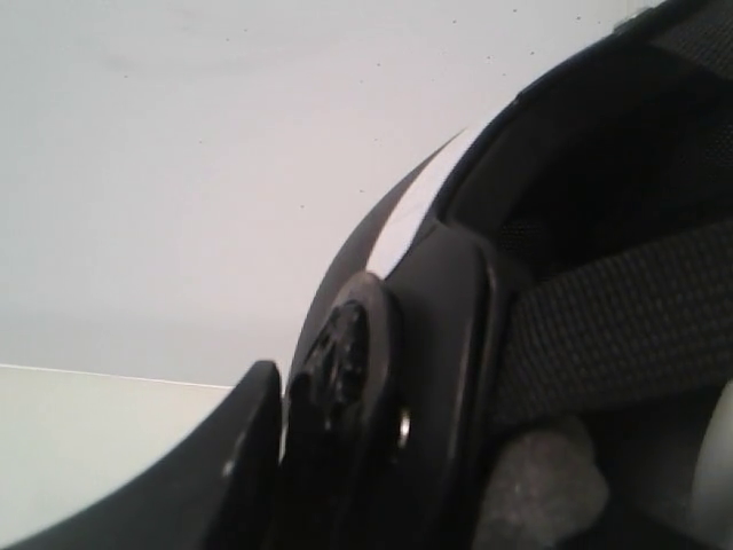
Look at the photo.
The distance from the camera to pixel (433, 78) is 48 cm.
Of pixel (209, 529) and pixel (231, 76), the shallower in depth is pixel (209, 529).
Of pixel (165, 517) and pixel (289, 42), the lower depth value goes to pixel (165, 517).
